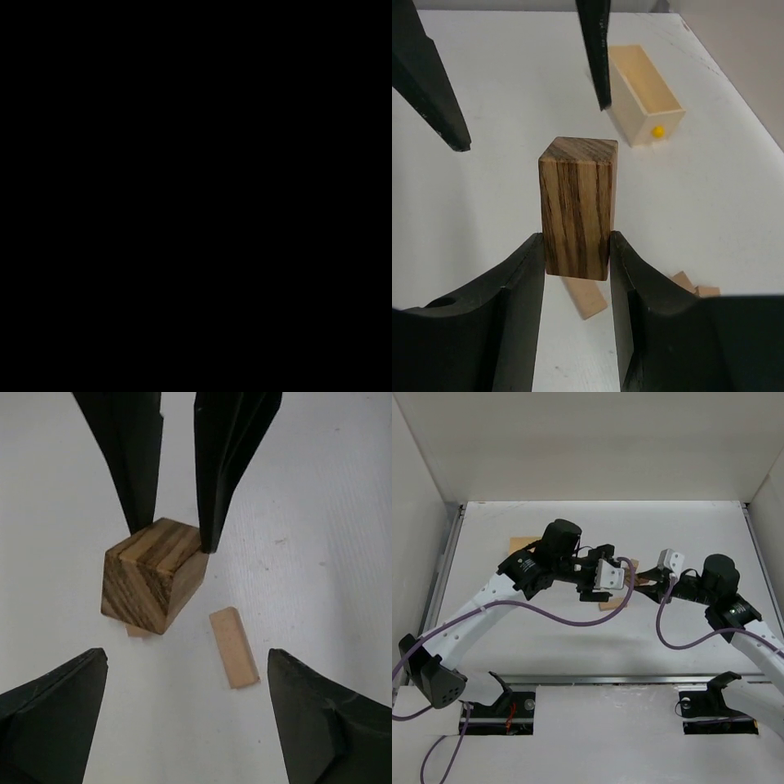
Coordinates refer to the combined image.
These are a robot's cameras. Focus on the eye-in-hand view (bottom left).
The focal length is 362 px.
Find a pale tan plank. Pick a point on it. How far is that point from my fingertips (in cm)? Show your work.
Where the fingertips would meet: at (183, 658), depth ≈ 14.9 cm
Pale tan plank: at (232, 646), depth ≈ 41.6 cm
Forward = object depth - fingertip depth = 41.6 - 14.9 = 26.7 cm
Right of the fingertips ≈ 4.5 cm
Down from the fingertips ≈ 1.5 cm
Total distance = √(forward² + right² + down²) = √(26.7² + 4.5² + 1.5²) = 27.1 cm
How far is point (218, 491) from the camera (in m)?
0.148
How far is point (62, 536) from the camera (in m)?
0.558
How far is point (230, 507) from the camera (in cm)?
44.2
